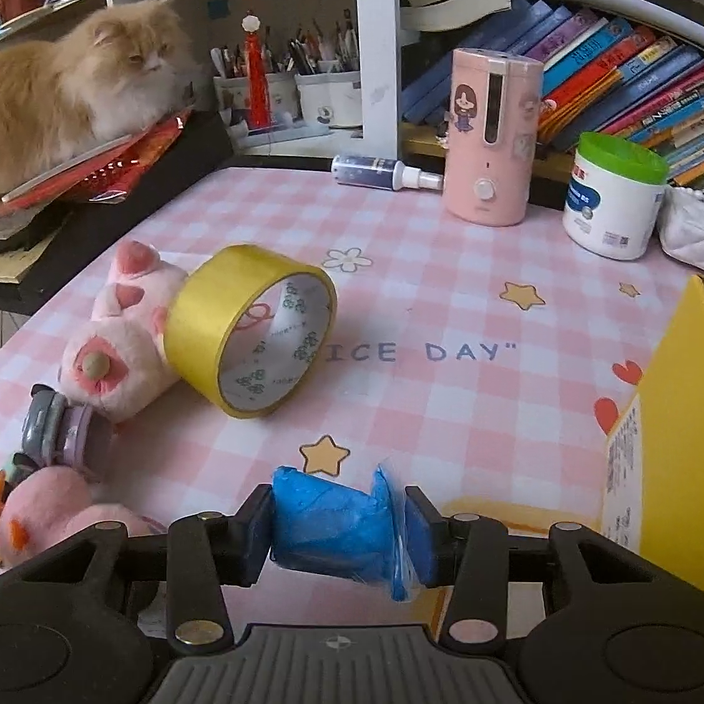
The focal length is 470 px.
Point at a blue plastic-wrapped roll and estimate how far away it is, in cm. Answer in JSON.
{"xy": [332, 530], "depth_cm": 12.2}
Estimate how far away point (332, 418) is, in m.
0.259
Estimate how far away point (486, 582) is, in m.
0.069
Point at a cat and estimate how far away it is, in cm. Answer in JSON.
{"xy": [38, 105], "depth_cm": 40.3}
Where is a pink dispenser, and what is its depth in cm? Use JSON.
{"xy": [495, 88], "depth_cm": 31.0}
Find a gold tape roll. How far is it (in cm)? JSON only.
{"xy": [246, 369], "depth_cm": 28.2}
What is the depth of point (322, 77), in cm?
57.4
